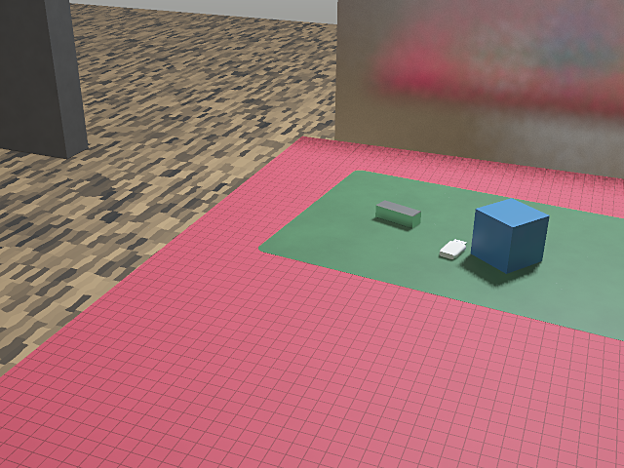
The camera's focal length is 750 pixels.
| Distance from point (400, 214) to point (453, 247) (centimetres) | 9.1 |
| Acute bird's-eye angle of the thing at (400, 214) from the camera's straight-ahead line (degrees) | 52 |
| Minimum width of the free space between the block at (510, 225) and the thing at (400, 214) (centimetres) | 8.6 |
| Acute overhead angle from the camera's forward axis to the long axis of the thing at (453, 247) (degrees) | 34 |
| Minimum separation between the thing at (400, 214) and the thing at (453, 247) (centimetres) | 5.8 |
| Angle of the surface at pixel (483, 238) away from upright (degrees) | 0 |
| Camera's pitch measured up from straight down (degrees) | 64 |
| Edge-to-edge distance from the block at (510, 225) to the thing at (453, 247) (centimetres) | 0.7 |
